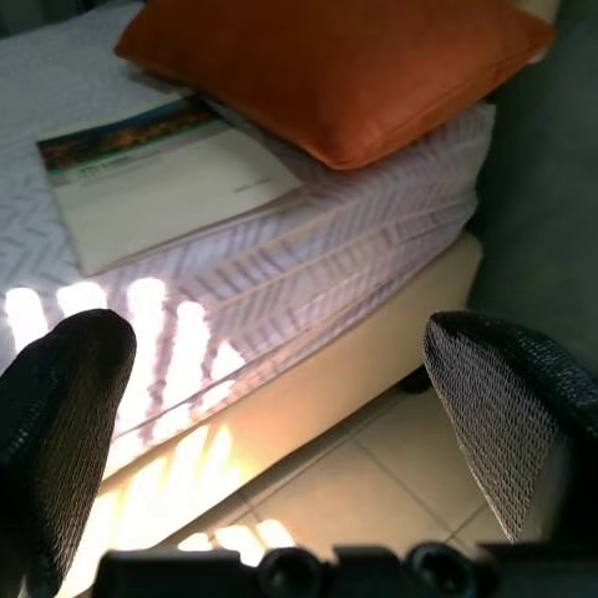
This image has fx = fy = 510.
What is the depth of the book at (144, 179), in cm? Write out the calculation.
Actual size ≈ 20.3 cm
Opposite edges: (60, 209), (254, 140)
Apparent size = √((254 − 60)² + (209 − 140)²) = 206 px
Depth = focal length × actual size ÷ apparent size = 510 × 20.3 ÷ 206 = 50.3 cm
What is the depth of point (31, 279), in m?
0.399
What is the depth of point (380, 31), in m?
0.422
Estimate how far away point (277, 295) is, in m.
0.473
